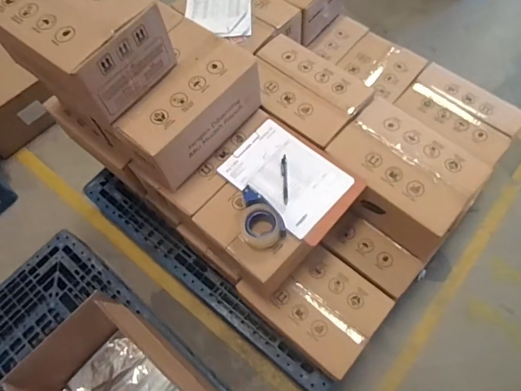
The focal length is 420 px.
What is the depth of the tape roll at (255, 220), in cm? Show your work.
Endpoints: (261, 203), (261, 250)
Real size ≈ 11.5 cm
Size in the image = 250 - 203 = 47 px
Depth = focal length × real size / size in the image = 420 × 11.5 / 47 = 102.8 cm
